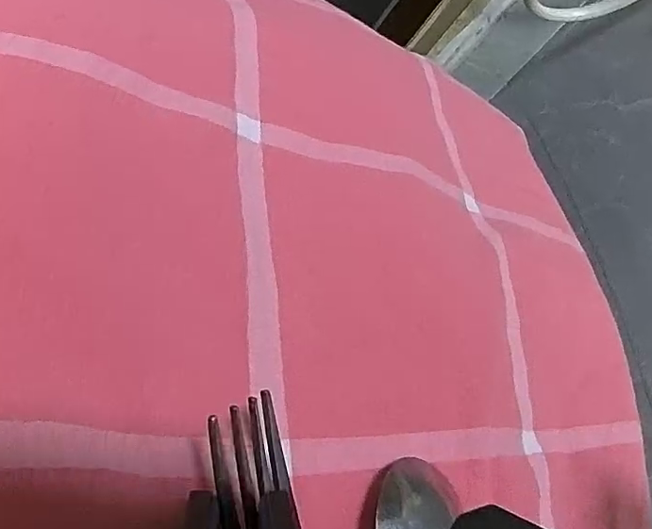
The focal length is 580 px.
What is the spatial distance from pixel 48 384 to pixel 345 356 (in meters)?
0.082

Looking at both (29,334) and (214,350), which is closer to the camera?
(29,334)

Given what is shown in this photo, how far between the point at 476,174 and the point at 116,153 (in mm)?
168

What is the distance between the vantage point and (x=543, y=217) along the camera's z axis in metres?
0.285

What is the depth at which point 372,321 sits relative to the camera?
172 mm

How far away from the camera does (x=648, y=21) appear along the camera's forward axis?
0.633 m

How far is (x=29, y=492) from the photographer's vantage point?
9.5 cm

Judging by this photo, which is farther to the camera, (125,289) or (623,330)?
(623,330)

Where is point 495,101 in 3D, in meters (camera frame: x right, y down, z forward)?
(0.273, -0.264, 0.875)

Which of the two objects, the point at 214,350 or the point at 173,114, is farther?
the point at 173,114

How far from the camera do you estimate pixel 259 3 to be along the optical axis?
8.84 inches

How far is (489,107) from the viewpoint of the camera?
328 millimetres

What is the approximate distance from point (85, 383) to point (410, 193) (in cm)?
14.1

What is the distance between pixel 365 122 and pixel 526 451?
133 millimetres

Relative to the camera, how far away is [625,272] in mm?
653

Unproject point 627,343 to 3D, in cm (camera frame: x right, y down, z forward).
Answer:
(37.2, 8.0, 63.7)

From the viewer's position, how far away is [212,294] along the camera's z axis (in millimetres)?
144
